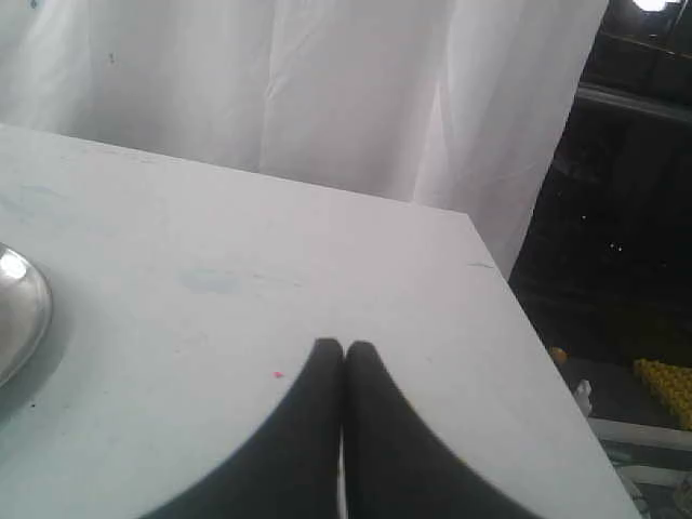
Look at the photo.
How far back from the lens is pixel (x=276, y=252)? 23.1 inches
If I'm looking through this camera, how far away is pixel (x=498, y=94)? 28.8 inches
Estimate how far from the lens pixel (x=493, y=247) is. 32.9 inches
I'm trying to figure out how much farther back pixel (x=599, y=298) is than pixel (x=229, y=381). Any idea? 63.7 inches
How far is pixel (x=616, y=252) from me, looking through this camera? 77.1 inches
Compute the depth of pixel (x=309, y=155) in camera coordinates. 30.9 inches
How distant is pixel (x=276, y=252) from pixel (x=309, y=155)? 9.5 inches
